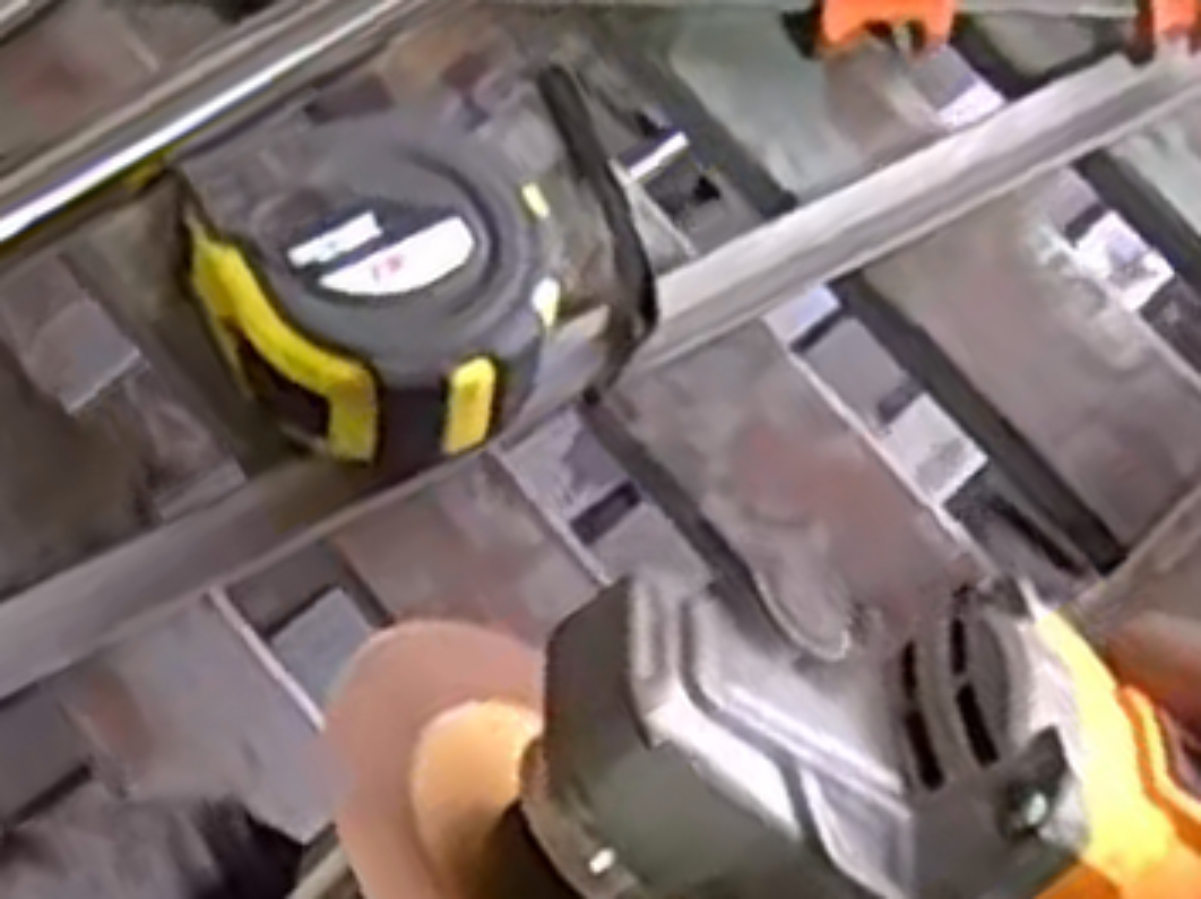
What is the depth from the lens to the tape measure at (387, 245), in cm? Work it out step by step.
Edge pixels: (200, 322), (633, 197)
Actual span across the view ≈ 11.3 cm
Span in the image = √((633 − 200)² + (322 − 197)²) = 451 px
Focal length ≈ 2350 px
Distance = focal length × actual span / span in the image = 2350 × 11.3 / 451 = 58.9 cm
